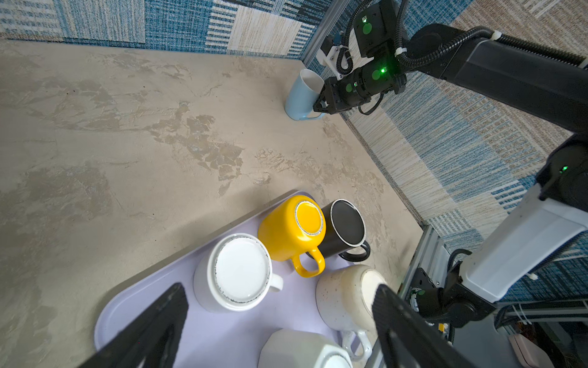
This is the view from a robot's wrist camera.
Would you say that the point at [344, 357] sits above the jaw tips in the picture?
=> No.
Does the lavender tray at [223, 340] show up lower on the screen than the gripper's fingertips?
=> Yes.
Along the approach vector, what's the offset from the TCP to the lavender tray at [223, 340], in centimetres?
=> The fingertips would come level with the lavender tray after a forward move of 9 centimeters.
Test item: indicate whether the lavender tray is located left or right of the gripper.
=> Aligning the TCP with the lavender tray requires a shift to the left.
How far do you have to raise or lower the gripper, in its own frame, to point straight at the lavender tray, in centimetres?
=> On the wrist cam picture, the lavender tray is away from where the fingers aim, vertically, by 21 centimeters down.
